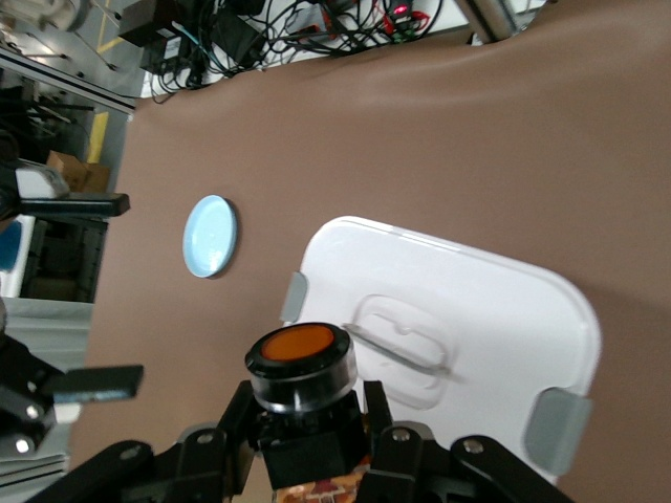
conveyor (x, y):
Can't see any conveyor
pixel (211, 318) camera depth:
88 cm
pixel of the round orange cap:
(301, 353)
